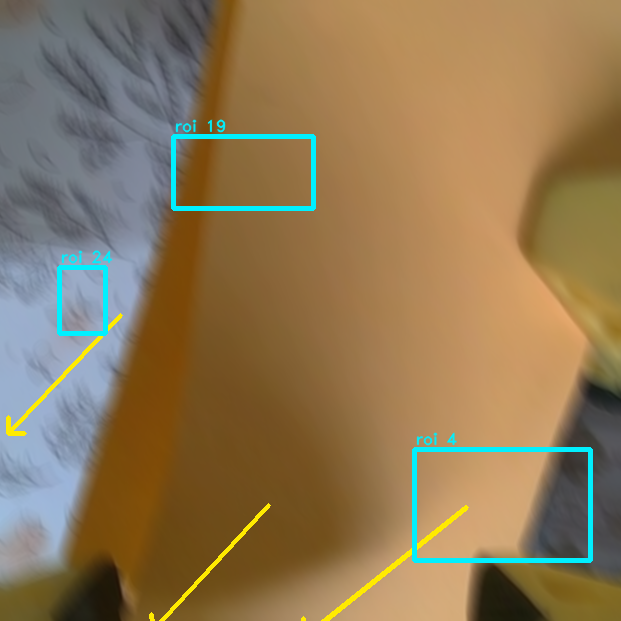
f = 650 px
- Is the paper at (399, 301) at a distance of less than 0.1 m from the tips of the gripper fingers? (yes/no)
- Yes
